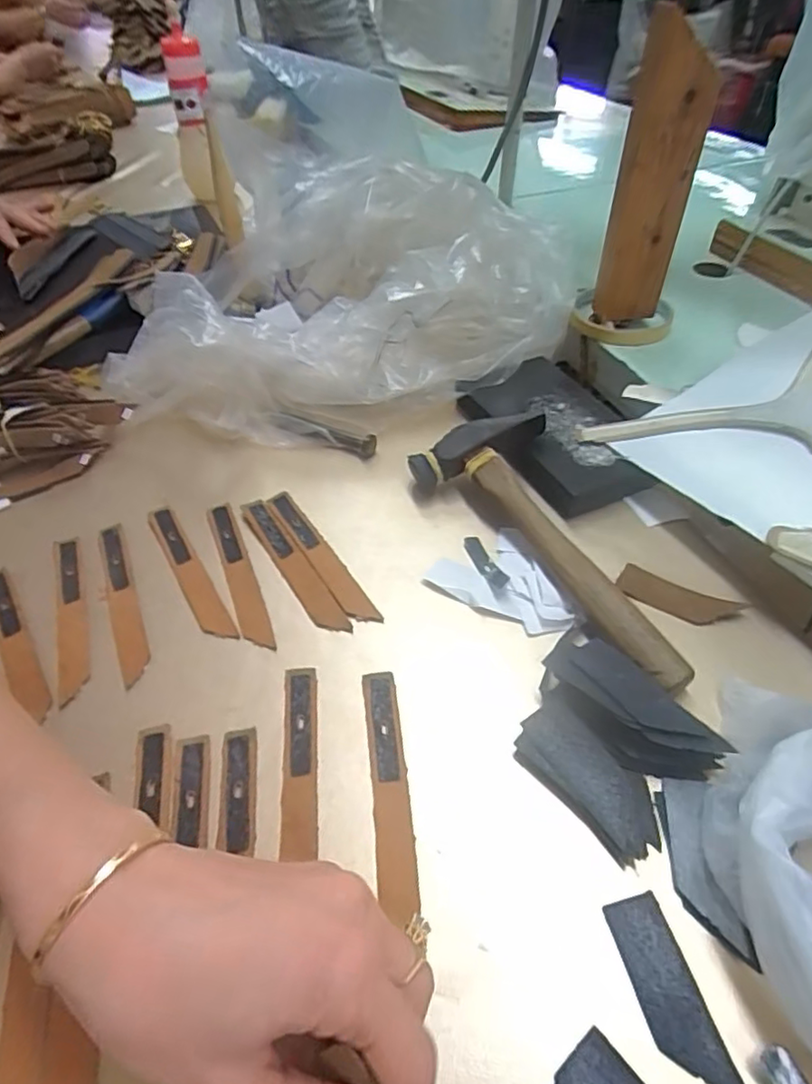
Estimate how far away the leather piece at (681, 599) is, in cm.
34.7
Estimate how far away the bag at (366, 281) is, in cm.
51.2
